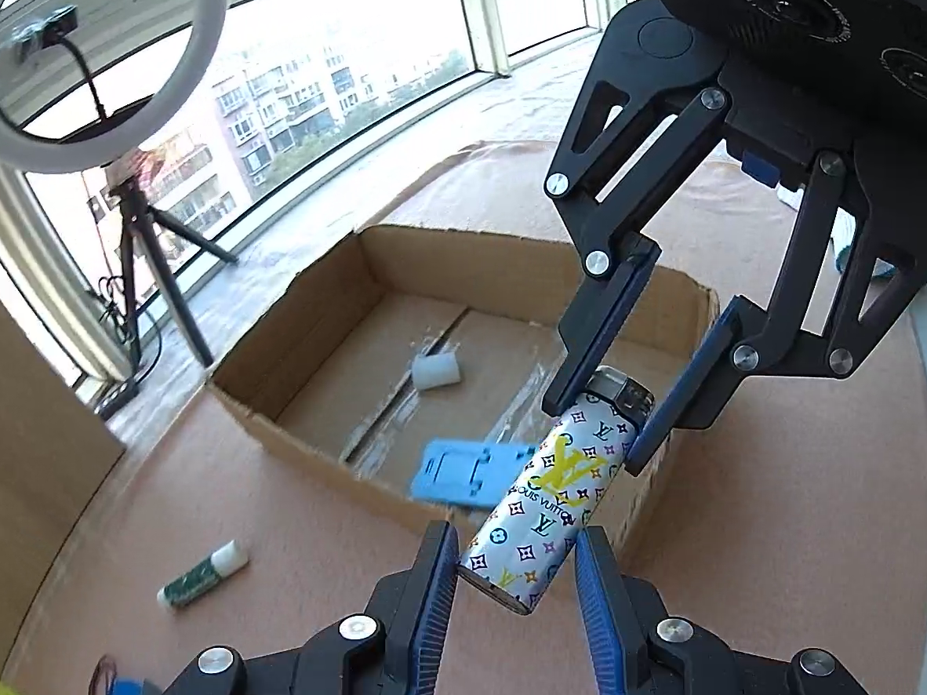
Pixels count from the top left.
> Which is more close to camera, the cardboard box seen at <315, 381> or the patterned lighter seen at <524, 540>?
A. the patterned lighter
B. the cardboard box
A
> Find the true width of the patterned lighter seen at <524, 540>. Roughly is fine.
1 in
